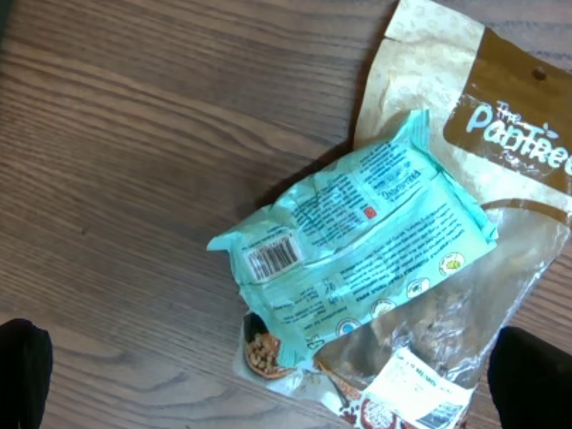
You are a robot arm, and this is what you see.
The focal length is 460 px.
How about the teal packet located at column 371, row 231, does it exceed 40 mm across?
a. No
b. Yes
b.
